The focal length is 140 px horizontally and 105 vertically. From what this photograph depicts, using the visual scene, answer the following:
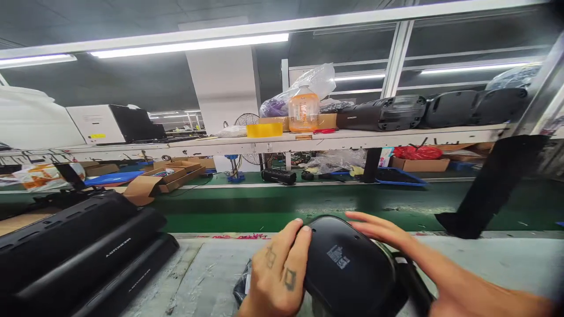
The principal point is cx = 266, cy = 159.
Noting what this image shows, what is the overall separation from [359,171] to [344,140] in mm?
752

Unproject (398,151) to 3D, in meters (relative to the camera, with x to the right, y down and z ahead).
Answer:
(1.049, -0.080, 1.104)

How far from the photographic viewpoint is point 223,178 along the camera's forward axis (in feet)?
3.70

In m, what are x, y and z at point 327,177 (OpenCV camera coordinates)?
(0.435, 0.170, 1.001)

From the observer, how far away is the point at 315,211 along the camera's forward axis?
631 millimetres

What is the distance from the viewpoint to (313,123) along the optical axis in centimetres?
44.3

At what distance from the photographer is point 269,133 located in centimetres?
40.1

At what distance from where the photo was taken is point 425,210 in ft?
1.99

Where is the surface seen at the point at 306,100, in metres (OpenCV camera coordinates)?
(0.119, -0.235, 0.420)

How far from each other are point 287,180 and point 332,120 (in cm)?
52.3

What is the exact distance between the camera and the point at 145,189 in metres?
0.86

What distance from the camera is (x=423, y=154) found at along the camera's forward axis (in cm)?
105.6

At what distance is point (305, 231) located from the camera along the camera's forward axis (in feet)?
0.56

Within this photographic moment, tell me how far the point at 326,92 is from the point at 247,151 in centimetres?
50.3

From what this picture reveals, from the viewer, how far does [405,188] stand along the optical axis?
844 millimetres

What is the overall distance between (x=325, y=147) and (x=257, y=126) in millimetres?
203
